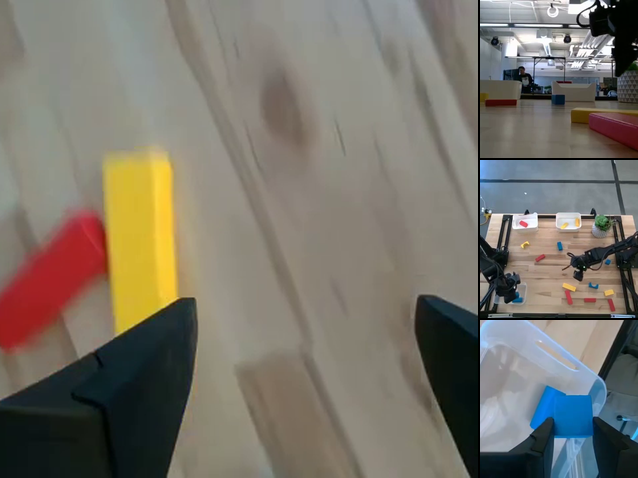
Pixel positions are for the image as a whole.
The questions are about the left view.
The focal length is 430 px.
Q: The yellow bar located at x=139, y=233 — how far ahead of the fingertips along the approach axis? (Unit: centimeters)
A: about 8.8 cm
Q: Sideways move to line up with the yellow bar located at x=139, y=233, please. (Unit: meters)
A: left 0.070 m
